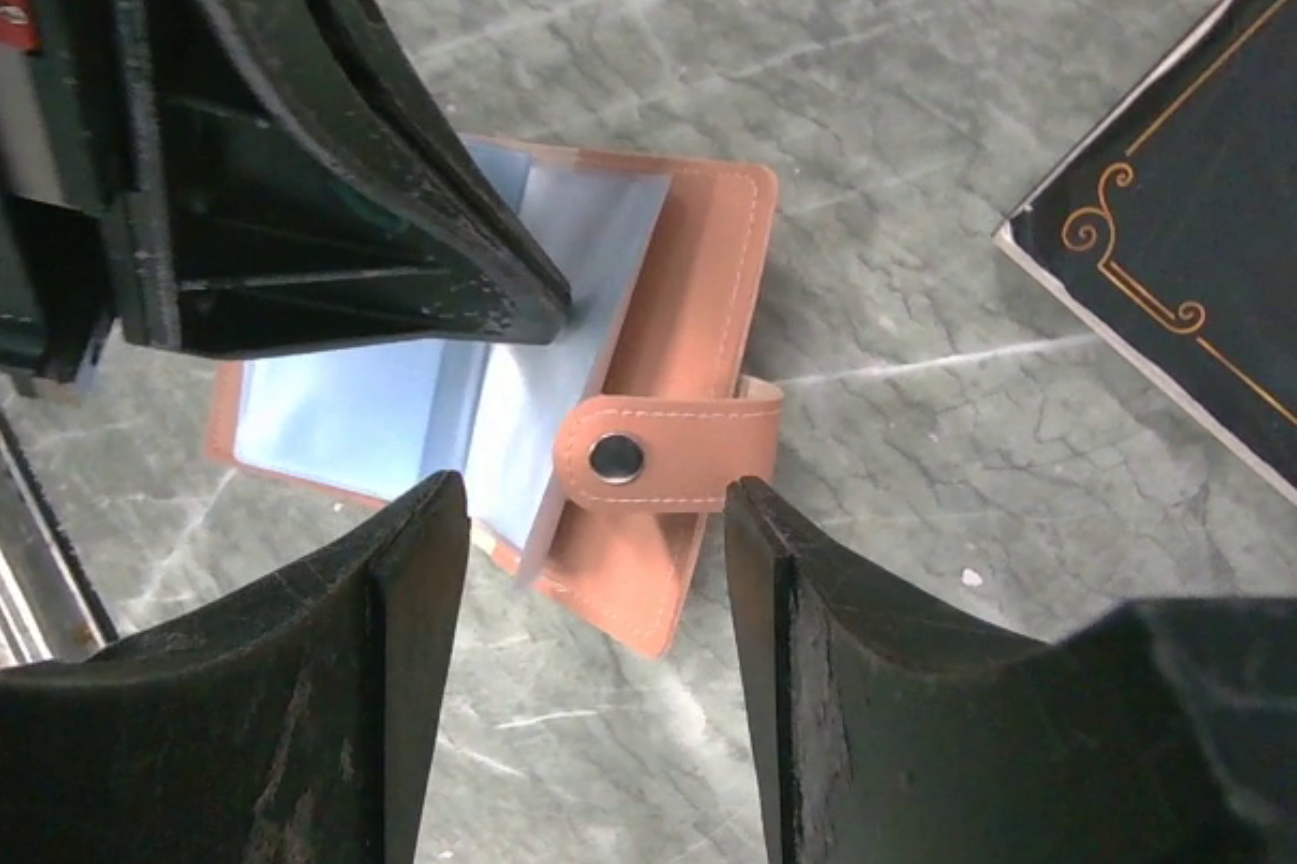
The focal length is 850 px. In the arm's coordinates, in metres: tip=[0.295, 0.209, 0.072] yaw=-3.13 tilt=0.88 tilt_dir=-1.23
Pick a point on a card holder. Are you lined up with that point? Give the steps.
Card holder: at (650, 451)
Where the gripper would land if lowered vertically: (612, 480)
Gap right in the image: about 0.006 m
Gap up in the image: about 0.005 m
Image right, in the arm's axes = (cos(yaw), sin(yaw)) = (cos(-3.13), sin(-3.13)) = (-1.000, -0.012)
Image up, in the arm's axes = (-sin(yaw), cos(yaw)) = (0.012, -1.000)
Move = gap right * image right + gap up * image up = 0.006 * (-1.000, -0.012) + 0.005 * (0.012, -1.000) = (-0.006, -0.005) m
Goal = tip + move = (0.295, 0.209) + (-0.006, -0.005) = (0.289, 0.204) m
Length of the move = sqrt((-0.006)^2 + (-0.005)^2) = 0.008 m
Lined up (within 0.02 m)? 0.008 < 0.02, so yes
